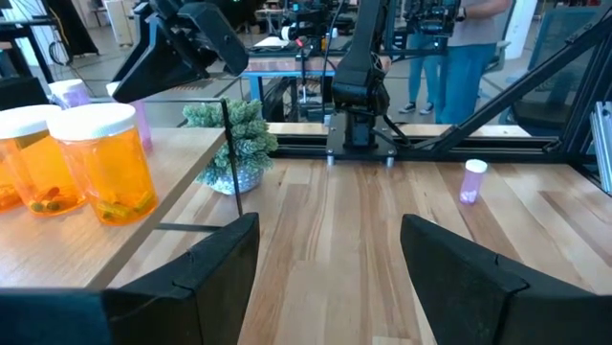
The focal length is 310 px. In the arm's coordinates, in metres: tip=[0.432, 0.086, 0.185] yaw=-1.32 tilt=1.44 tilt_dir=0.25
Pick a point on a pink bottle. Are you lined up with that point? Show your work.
Pink bottle: pixel (474, 164)
Spot straight below the gripper: below the image
Error right in the image ≈ 0.216 m
Error up in the image ≈ 0.300 m
Image right, in the arm's axes = (cos(yaw), sin(yaw)) = (cos(-1.32), sin(-1.32)) = (0.248, -0.969)
Image up, in the arm's axes = (-sin(yaw), cos(yaw)) = (0.969, 0.248)
Move = error right * image right + error up * image up = 0.216 * (0.248, -0.969) + 0.300 * (0.969, 0.248) = (0.344, -0.135) m
Goal = tip + move = (0.432, 0.086) + (0.344, -0.135) = (0.776, -0.049) m
Distance to move = sqrt(0.344^2 + (-0.135)^2) = 0.370 m
Lined up (within 0.02 m)? 0.370 >= 0.02, so no
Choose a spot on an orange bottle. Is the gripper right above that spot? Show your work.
Orange bottle: pixel (94, 130)
Spot straight below the gripper: below the image
Error right in the image ≈ -0.130 m
Error up in the image ≈ 0.074 m
Image right, in the arm's axes = (cos(yaw), sin(yaw)) = (cos(-1.32), sin(-1.32)) = (0.248, -0.969)
Image up, in the arm's axes = (-sin(yaw), cos(yaw)) = (0.969, 0.248)
Move = error right * image right + error up * image up = -0.130 * (0.248, -0.969) + 0.074 * (0.969, 0.248) = (0.039, 0.144) m
Goal = tip + move = (0.432, 0.086) + (0.039, 0.144) = (0.471, 0.230) m
Distance to move = sqrt(0.039^2 + 0.144^2) = 0.149 m
Lined up (within 0.02 m)? 0.149 >= 0.02, so no
